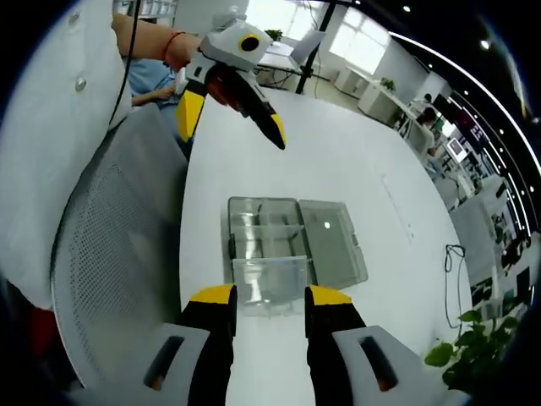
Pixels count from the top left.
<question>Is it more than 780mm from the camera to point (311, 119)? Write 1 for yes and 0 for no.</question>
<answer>0</answer>
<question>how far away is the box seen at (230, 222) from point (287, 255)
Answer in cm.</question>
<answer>11.4cm.</answer>
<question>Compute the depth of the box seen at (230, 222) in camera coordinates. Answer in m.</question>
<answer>0.252m.</answer>
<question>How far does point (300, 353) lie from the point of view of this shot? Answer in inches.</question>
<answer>8.2in.</answer>
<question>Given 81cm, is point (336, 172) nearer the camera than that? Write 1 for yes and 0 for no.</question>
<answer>1</answer>
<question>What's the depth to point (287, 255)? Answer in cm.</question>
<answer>29.4cm.</answer>
